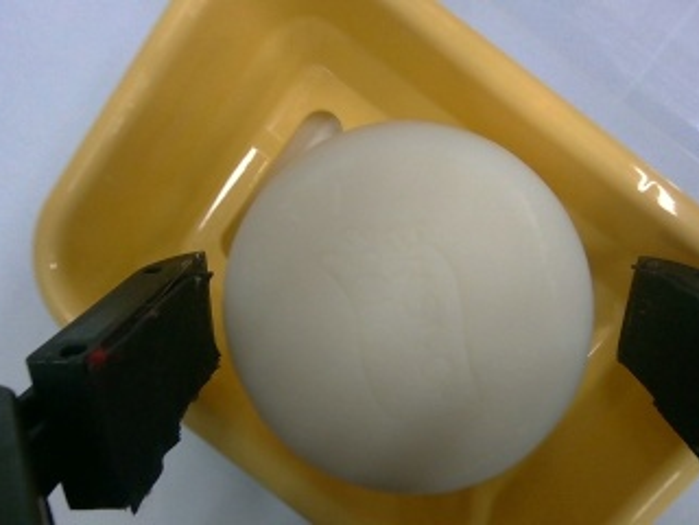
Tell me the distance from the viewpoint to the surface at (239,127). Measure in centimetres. 11 cm, roughly.
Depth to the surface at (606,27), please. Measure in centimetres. It's 11 cm away.
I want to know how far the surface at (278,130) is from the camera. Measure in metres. It's about 0.11 m away.
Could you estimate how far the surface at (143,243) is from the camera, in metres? Estimated at 0.11 m.
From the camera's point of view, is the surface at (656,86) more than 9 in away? No.
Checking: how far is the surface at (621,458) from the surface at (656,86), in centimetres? approx 9 cm
